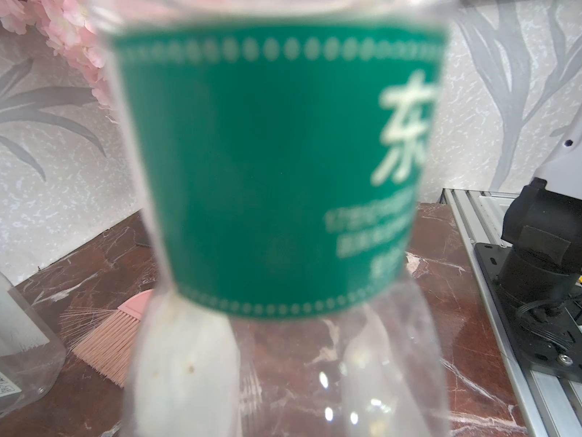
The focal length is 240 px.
### How far does the surface at x=144, y=261 lie from the point of view of this shot? A rough figure will do.
It's about 44 centimeters away.

### How far does the surface at x=148, y=261 lie from the point of view of this shot? A rough figure will do.
It's about 44 centimeters away.

### How far does the surface at x=13, y=254 lie from the point of view of this shot? A rough figure will do.
It's about 43 centimeters away.

### How far does the surface at x=464, y=384 lie from the point of view of this shot? A rough figure will do.
It's about 25 centimeters away.

